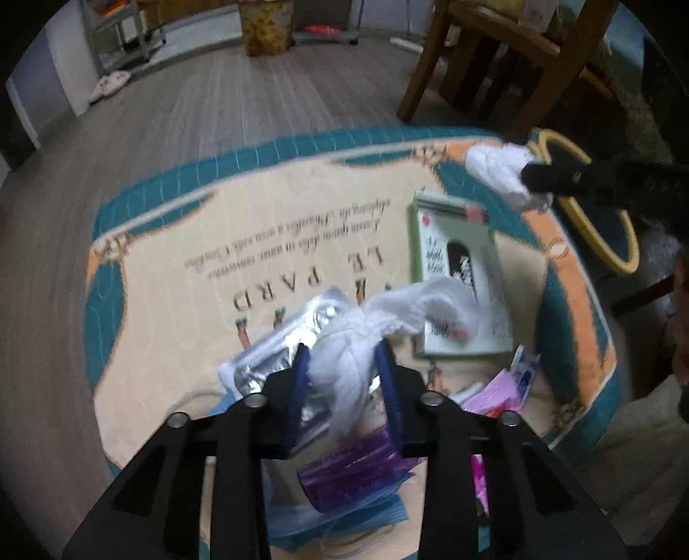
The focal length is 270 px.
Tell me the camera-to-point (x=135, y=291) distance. 6.3 in.
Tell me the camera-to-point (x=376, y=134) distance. 9.7 in.
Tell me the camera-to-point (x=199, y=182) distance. 7.8 in.
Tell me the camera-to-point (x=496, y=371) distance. 6.7 in.
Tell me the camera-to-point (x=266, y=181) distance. 8.2 in.
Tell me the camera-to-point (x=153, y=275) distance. 6.6 in.
